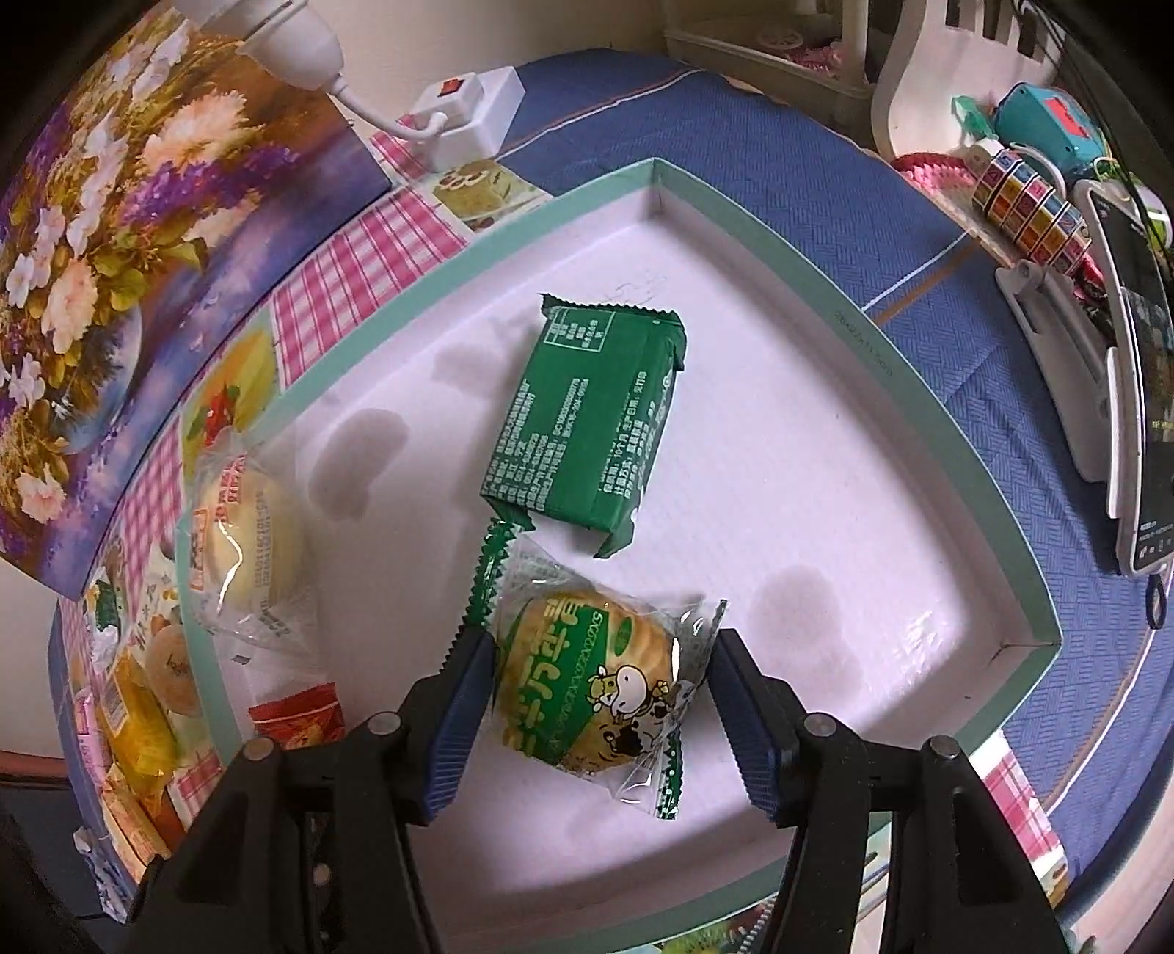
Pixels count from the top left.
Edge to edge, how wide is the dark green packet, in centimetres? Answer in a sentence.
The span of the dark green packet from edge to edge is 4.4 cm.
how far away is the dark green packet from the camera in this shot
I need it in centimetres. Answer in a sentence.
The dark green packet sits 12.2 cm from the camera.
